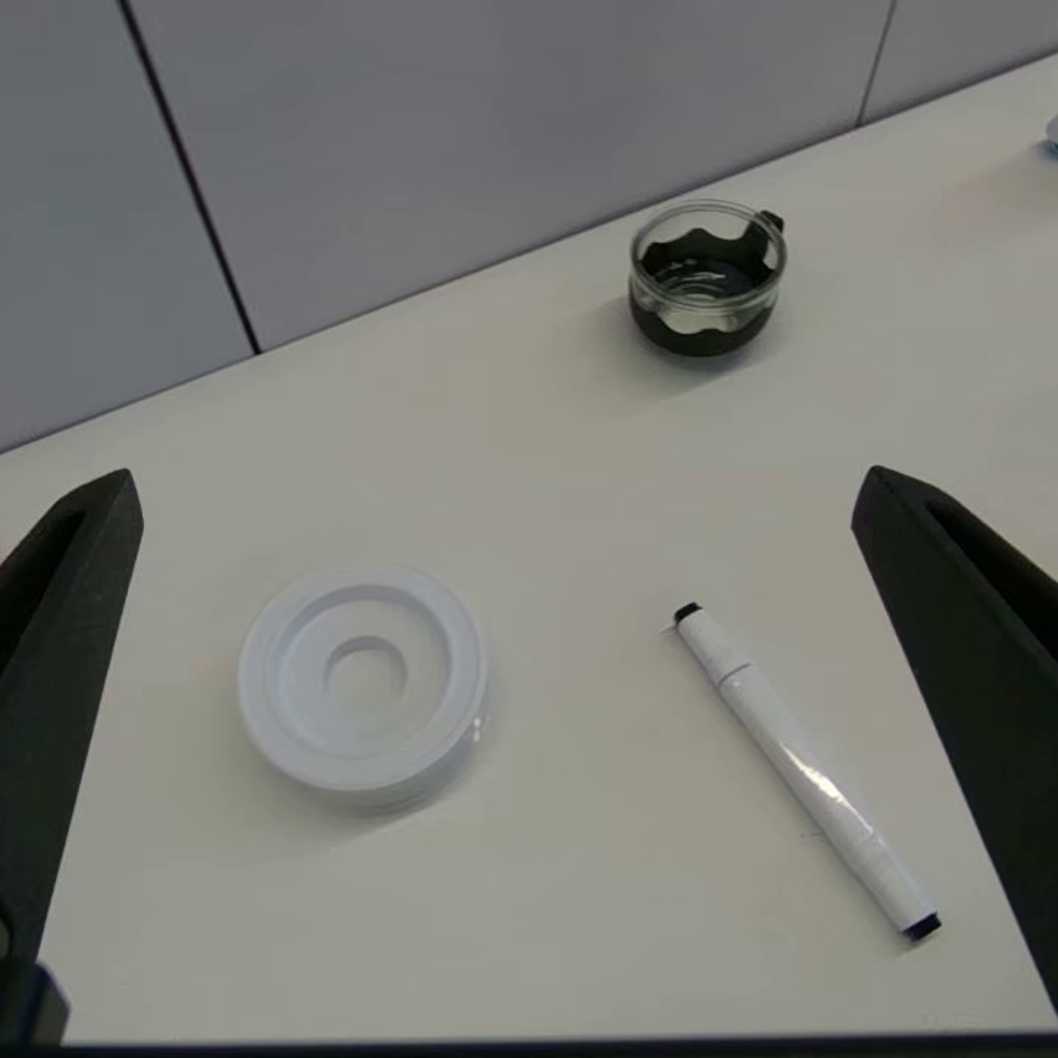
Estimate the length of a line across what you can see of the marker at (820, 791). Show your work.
Actual size ~ 15.4 cm
Edge pixels: (683, 606), (927, 935)
Apparent size = sqrt((927 - 683)**2 + (935 - 606)**2) = 410 px
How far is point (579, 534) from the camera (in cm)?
46.2
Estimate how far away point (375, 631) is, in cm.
41.9
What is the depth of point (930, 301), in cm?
51.4
